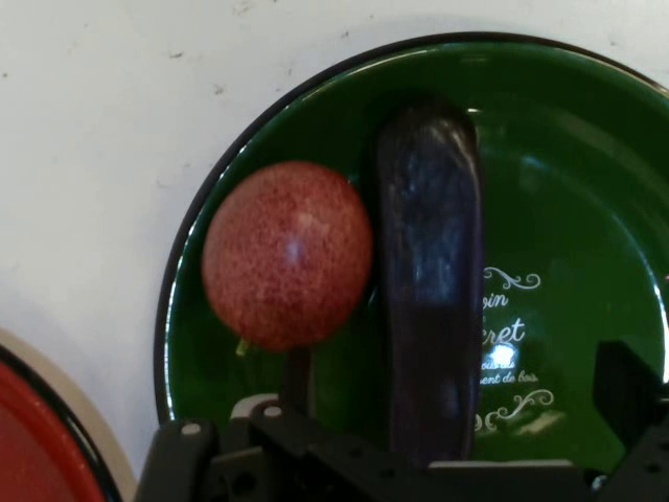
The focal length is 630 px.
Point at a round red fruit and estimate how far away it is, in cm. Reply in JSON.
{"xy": [287, 255], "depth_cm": 19.7}
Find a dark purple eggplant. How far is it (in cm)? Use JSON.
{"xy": [431, 272], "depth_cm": 21.3}
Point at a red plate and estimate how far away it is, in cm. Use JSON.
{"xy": [32, 439], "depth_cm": 24.2}
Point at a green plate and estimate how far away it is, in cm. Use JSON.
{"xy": [585, 156], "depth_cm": 24.8}
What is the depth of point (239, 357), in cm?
24.8
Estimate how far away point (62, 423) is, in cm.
22.2
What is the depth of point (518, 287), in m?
0.247
